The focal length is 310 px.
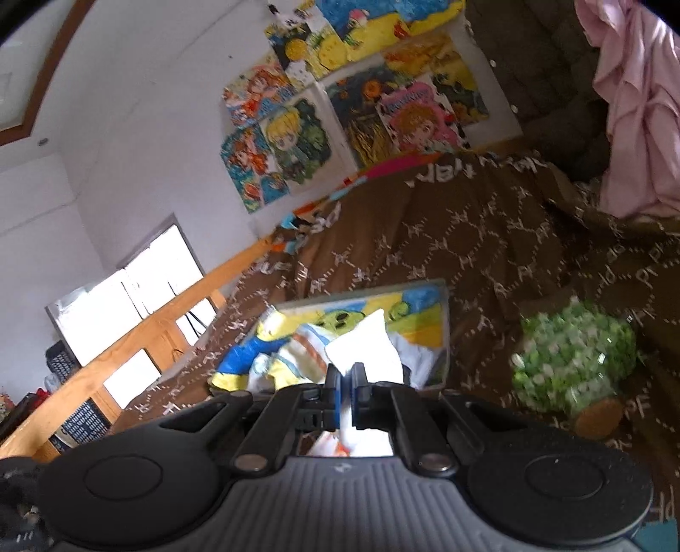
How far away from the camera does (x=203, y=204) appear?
141.7 cm

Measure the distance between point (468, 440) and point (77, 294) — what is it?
235.9 centimetres

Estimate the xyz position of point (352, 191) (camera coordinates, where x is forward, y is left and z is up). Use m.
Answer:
(0.780, -0.021, 0.264)

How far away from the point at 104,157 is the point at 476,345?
2341mm

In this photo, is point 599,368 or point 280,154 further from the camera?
point 280,154

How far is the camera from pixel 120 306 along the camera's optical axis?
73.28 inches

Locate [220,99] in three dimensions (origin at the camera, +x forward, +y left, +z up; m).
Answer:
(1.131, 0.551, 0.868)

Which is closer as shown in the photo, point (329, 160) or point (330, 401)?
point (330, 401)

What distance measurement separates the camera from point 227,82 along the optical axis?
108.4 cm

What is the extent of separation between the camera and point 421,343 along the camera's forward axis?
44.2 centimetres

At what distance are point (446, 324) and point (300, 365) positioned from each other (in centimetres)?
21.5

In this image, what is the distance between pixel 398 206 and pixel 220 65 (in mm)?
1139

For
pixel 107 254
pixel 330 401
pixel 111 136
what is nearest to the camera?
pixel 330 401

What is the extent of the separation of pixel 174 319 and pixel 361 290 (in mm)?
483

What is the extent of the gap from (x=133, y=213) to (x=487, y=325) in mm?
2050

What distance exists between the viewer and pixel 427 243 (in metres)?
0.59

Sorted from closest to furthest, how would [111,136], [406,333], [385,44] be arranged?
1. [406,333]
2. [385,44]
3. [111,136]

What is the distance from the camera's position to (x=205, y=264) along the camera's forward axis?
5.211 feet

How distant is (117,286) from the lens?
6.133ft

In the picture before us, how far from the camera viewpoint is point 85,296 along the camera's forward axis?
1621 millimetres

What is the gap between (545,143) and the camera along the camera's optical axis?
1.839 feet

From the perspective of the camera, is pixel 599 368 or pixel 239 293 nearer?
pixel 599 368

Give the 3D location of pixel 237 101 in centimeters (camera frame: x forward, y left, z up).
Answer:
(110.7, 45.5, 82.6)
